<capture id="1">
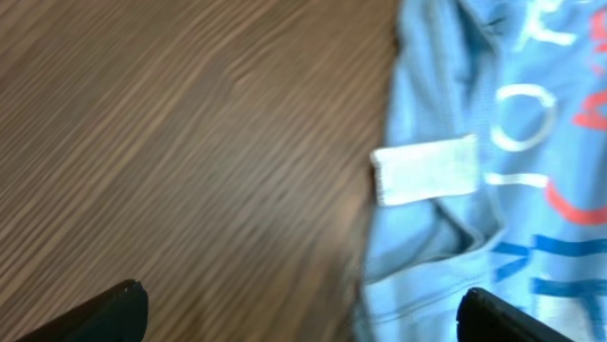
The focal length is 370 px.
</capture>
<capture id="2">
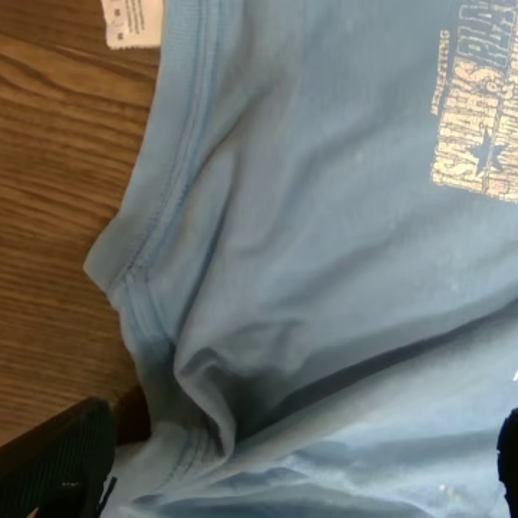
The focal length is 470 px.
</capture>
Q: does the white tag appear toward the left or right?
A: left
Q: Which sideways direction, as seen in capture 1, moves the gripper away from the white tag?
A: left
